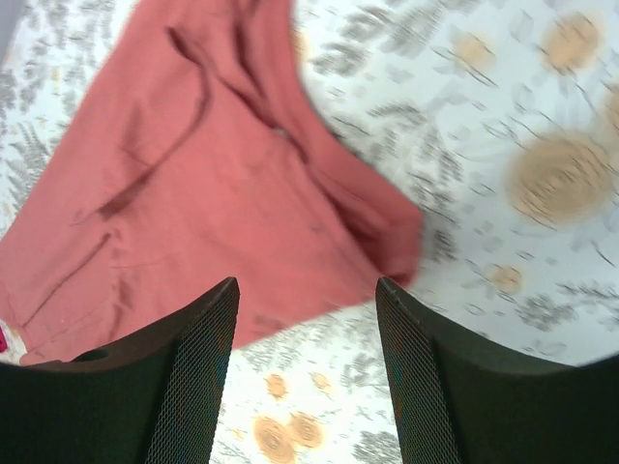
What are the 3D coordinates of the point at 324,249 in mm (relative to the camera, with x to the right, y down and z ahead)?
(9, 8, 229)

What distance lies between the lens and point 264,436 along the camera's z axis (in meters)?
0.314

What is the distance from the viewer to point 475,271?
19.2 centimetres

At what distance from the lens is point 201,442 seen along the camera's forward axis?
0.099 metres

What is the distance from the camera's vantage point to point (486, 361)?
70 mm

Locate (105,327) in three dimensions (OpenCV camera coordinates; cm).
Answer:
(-21.3, 9.5, 39.3)

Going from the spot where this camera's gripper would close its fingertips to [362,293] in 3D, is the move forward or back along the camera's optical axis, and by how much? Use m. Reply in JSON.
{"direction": "forward", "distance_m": 0.070}

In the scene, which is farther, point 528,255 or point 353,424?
point 353,424

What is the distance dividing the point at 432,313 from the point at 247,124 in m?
0.180

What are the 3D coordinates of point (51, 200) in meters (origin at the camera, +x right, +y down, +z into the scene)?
(-0.284, -0.039, 0.414)

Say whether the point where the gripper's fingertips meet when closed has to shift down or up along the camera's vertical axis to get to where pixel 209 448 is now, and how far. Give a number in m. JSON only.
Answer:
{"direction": "down", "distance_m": 0.041}

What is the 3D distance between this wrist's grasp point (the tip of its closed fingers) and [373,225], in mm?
73

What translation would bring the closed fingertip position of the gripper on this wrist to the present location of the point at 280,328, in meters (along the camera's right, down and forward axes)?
(-0.020, 0.046, 0.122)

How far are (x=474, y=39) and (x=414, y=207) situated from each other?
0.082 meters

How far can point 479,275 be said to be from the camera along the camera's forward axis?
0.192 metres

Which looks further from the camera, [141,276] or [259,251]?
[141,276]

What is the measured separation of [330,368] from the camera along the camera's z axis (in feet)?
0.849

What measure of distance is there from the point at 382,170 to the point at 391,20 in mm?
74

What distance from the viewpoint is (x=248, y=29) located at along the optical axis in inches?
9.08

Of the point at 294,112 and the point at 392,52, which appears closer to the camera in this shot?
the point at 392,52

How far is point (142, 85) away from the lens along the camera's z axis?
285mm

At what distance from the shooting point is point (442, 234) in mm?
197

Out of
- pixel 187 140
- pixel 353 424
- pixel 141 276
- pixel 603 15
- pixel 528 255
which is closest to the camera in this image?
pixel 603 15

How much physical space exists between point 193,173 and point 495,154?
0.678 ft

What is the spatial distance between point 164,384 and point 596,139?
7.10 inches

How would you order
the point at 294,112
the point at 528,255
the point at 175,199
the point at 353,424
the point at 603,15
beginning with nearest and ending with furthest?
the point at 603,15 < the point at 528,255 < the point at 294,112 < the point at 353,424 < the point at 175,199

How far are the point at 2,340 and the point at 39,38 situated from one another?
1.702 ft
